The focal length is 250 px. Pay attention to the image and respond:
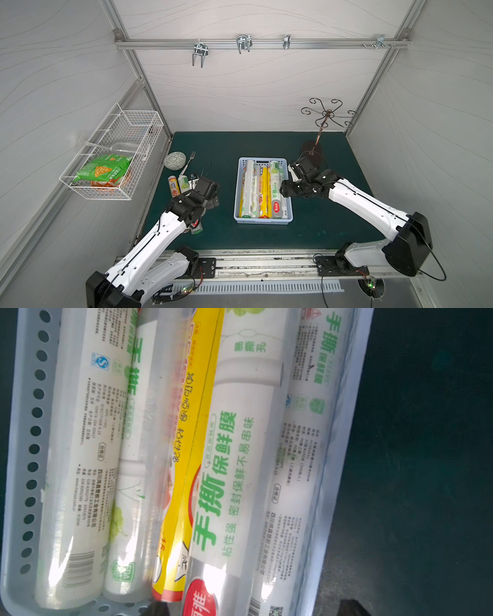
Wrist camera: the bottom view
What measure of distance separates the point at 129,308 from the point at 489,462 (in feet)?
0.949

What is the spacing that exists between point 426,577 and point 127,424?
269 millimetres

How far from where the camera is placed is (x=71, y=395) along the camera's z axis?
18.3 centimetres

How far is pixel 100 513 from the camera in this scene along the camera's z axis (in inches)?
8.02

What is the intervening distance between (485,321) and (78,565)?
13.91 inches

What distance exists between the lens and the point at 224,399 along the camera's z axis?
151 mm

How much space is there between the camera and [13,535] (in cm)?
21.0

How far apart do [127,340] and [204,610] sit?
191 mm

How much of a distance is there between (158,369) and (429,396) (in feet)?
0.704

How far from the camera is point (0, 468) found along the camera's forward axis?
32.3 centimetres

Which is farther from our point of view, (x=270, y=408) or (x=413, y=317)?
(x=413, y=317)

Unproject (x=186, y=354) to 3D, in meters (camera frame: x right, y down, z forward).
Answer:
(-0.049, -0.081, 0.211)

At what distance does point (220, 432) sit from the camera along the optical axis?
152mm

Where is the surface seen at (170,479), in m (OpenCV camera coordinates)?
(-0.065, 0.015, 0.216)

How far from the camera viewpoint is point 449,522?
19.5 cm

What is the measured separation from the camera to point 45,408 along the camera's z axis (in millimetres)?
219

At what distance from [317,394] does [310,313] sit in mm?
50

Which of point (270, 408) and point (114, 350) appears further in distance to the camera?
point (114, 350)

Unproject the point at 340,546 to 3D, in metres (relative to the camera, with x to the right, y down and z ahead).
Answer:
(0.081, 0.069, 0.216)

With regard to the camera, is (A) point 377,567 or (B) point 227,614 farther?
(A) point 377,567

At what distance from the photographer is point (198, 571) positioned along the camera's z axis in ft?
0.517
